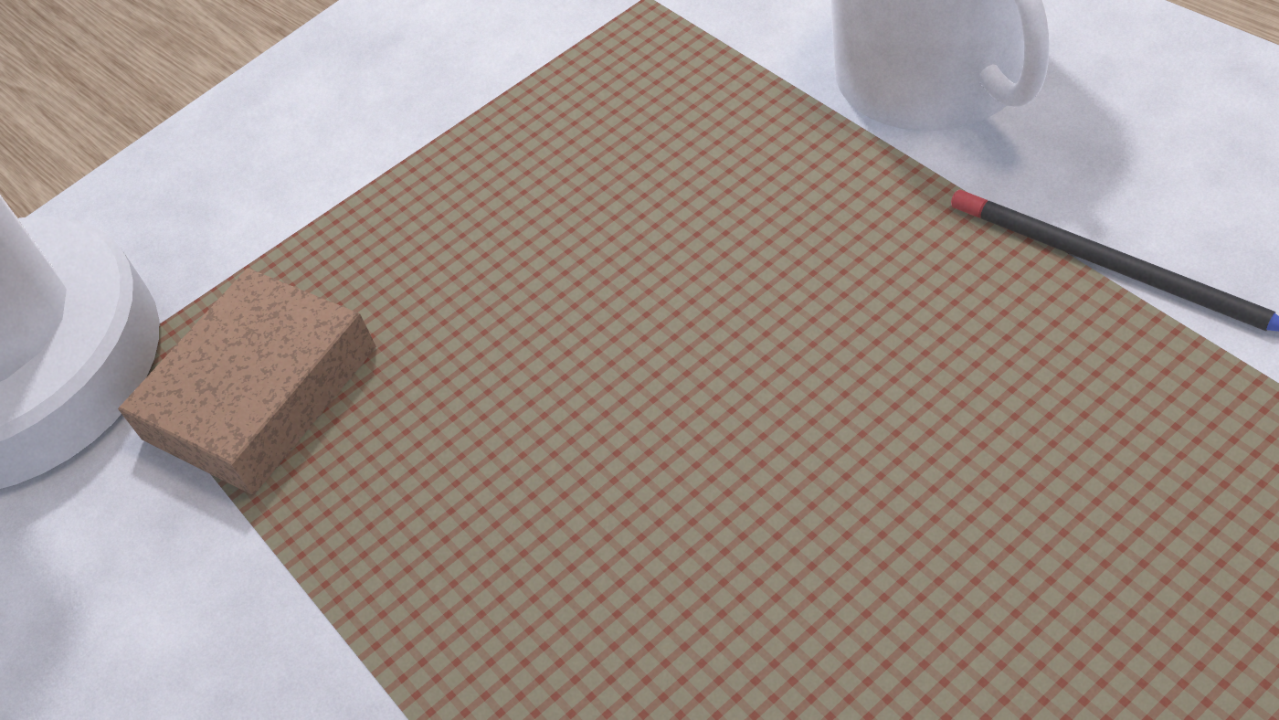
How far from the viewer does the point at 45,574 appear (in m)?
0.558

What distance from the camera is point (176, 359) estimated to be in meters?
0.584

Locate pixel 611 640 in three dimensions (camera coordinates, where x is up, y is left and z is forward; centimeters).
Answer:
(-10.1, 1.0, 50.0)

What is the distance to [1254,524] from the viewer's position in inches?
19.21

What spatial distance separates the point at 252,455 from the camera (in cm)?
55.5

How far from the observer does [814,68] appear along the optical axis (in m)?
0.669

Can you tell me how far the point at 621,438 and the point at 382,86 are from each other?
0.870 ft

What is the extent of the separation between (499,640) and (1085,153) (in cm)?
32.9

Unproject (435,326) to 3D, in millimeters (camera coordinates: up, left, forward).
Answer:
(15, 89, 606)

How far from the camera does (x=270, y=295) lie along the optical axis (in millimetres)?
599

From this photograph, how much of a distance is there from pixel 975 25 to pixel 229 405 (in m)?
0.347

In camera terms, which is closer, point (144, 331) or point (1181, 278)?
point (1181, 278)

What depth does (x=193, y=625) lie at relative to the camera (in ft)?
1.746

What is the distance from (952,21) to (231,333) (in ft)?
1.085

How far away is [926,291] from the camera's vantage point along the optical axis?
57.5 cm

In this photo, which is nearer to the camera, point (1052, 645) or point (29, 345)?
point (1052, 645)

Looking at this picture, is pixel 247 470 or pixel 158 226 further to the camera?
pixel 158 226
